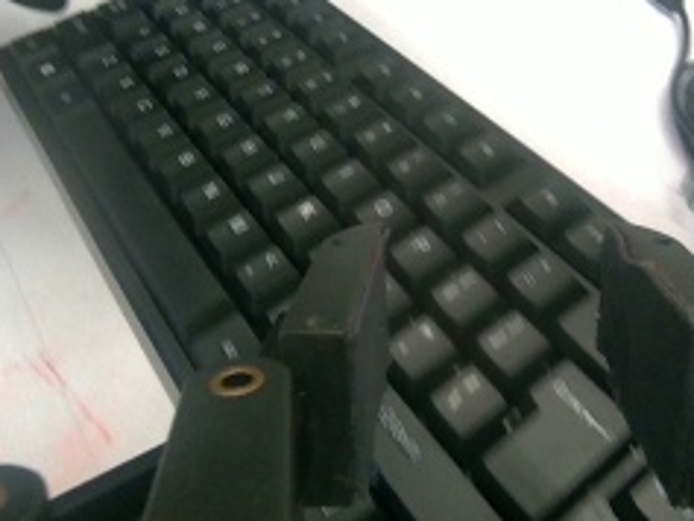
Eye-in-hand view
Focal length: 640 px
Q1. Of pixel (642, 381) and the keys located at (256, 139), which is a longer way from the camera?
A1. The keys located at (256, 139)

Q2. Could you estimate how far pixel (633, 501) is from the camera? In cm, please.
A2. Approx. 13.0 cm

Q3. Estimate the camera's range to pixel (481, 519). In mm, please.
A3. Approx. 134 mm

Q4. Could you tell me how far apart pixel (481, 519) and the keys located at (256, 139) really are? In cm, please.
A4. Approx. 14.2 cm

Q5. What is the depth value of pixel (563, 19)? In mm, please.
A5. Approx. 275 mm

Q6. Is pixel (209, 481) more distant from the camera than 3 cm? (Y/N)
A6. Y

